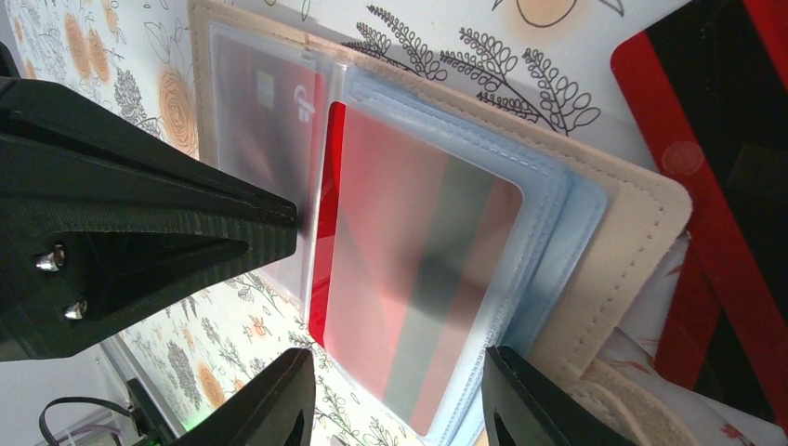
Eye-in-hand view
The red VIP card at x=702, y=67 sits 8.1 centimeters from the gripper's fingertips.
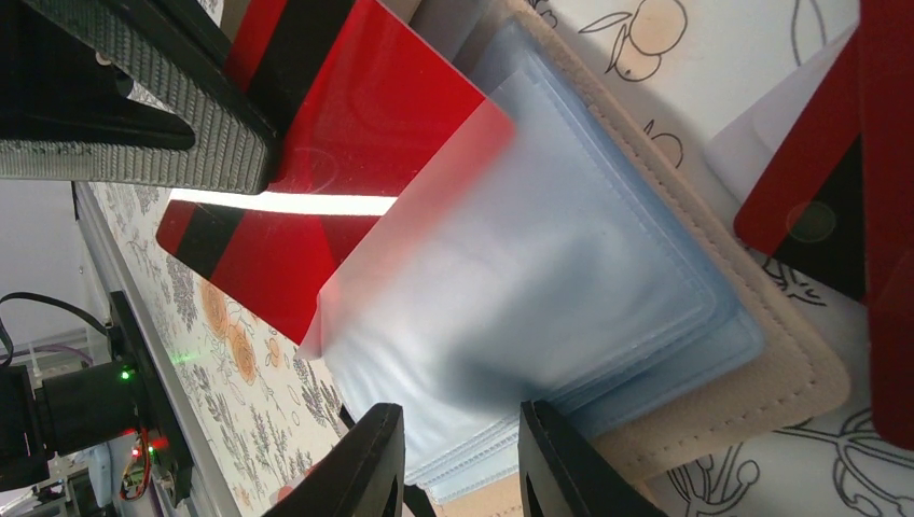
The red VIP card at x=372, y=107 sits 6.7 centimeters from the gripper's fingertips.
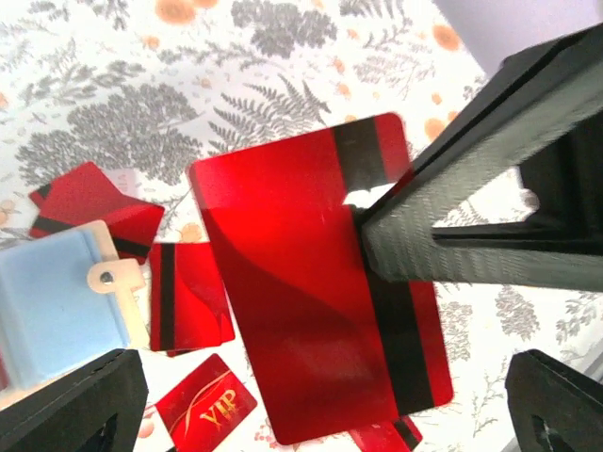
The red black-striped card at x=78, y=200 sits 30.4 centimeters from the gripper's fingertips.
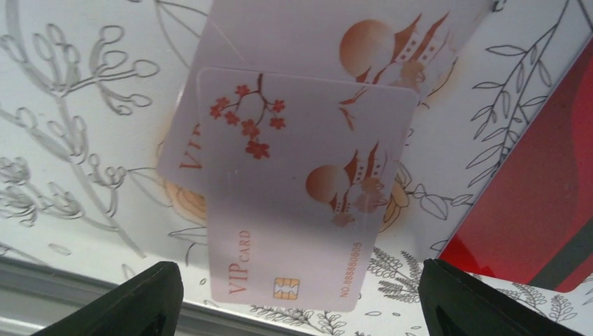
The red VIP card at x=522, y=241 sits 7.2 centimeters from the gripper's fingertips.
